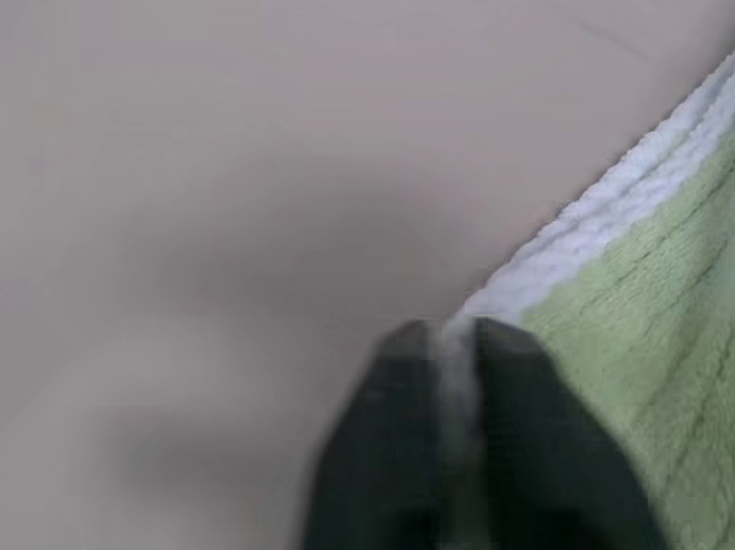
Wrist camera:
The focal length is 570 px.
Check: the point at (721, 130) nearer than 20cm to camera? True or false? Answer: true
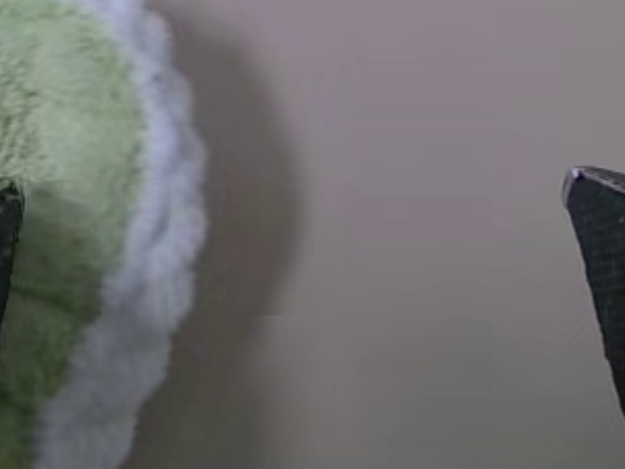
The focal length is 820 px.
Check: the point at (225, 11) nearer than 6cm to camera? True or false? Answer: false
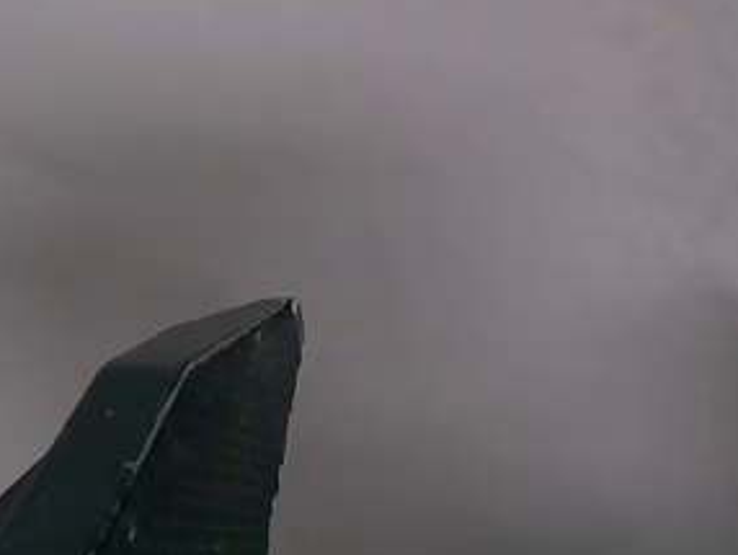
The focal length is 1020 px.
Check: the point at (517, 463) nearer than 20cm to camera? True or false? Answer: true
